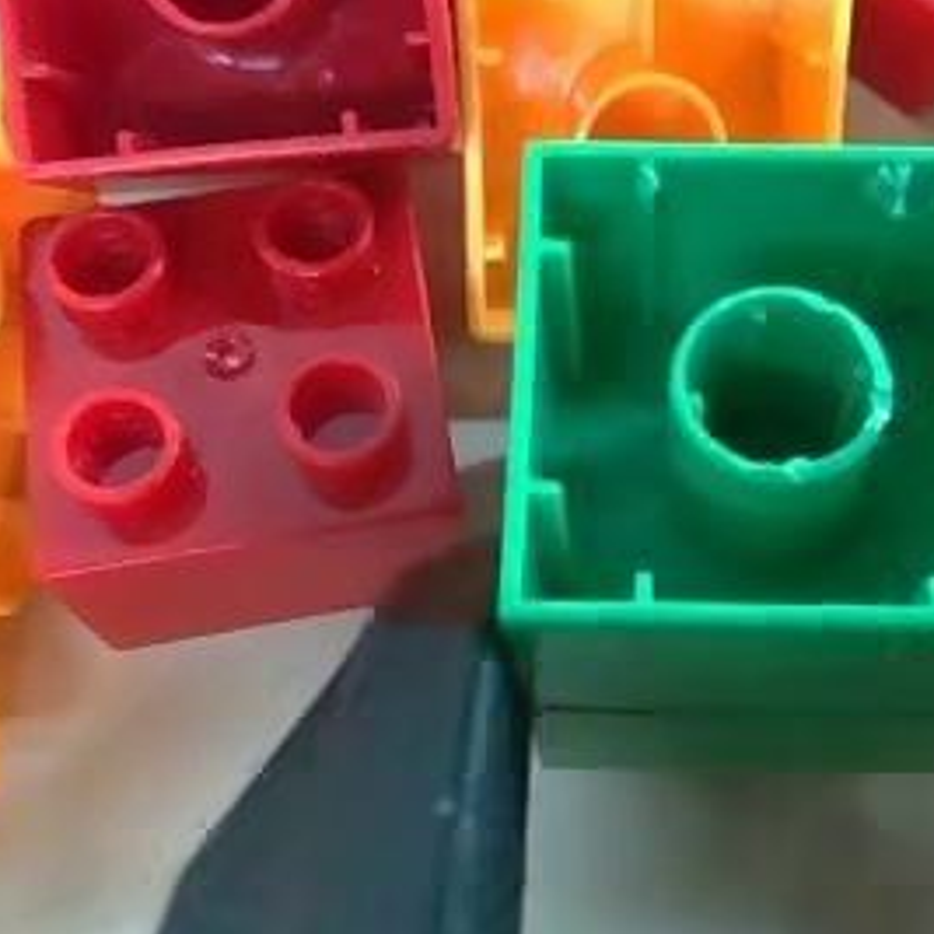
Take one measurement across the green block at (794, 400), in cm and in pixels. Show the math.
Actual size ≈ 4.0 cm
Endpoints: (790, 763), (797, 148)
Apparent size = √((797 - 790)² + (763 - 148)²) = 615 px
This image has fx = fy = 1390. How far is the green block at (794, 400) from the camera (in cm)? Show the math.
Depth = focal length · actual size / apparent size = 1390 · 4.0 / 615 = 9.0 cm
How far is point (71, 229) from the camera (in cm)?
10.1
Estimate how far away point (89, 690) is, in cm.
11.2
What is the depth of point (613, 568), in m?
0.087
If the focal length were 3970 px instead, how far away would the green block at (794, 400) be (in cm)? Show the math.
Depth = focal length · actual size / apparent size = 3970 · 4.0 / 615 = 25.8 cm
